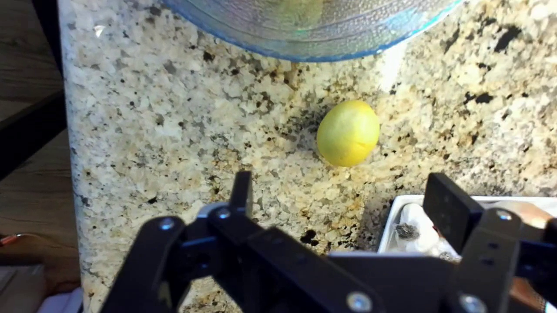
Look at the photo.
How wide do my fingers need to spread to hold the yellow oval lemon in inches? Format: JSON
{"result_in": 2.2}
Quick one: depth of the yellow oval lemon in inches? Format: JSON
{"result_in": 11.9}
